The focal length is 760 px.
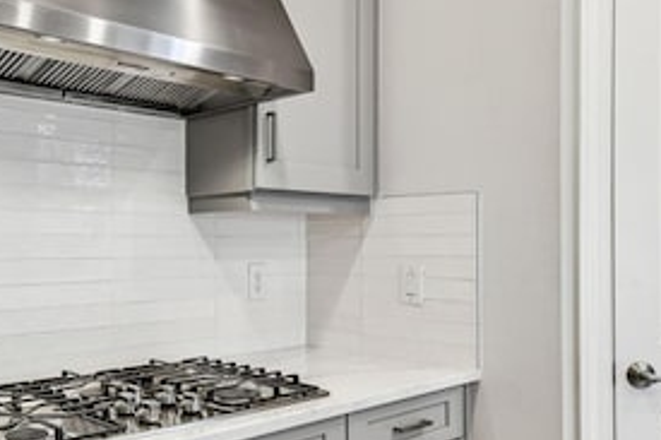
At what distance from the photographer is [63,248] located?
188 cm

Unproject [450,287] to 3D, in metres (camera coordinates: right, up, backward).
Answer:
(0.33, -0.20, -2.32)

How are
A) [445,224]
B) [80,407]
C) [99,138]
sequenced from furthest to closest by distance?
1. [445,224]
2. [99,138]
3. [80,407]

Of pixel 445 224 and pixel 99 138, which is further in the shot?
pixel 445 224

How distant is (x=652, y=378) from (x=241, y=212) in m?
1.17

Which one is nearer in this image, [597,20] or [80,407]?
[80,407]

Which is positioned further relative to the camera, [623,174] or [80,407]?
[623,174]

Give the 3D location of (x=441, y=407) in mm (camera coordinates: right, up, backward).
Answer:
(285, -514, -2169)

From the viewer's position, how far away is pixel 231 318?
7.79 ft

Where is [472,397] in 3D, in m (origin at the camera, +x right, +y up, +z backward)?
(0.39, -0.51, -2.29)

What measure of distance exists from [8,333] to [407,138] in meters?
1.32

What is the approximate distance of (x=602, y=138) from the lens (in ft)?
7.09

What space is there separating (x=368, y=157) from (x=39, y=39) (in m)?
1.25

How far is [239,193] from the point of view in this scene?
2083mm

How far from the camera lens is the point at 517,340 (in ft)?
7.29

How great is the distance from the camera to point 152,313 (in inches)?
83.5

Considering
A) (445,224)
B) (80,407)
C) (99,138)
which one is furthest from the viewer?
(445,224)

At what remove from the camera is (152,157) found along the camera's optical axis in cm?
212

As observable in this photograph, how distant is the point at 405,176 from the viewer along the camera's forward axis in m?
2.42

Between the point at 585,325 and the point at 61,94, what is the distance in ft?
4.85

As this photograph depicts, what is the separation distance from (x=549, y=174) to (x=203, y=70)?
101cm

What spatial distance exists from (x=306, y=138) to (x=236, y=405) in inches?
34.9

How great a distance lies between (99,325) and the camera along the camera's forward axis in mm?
1973
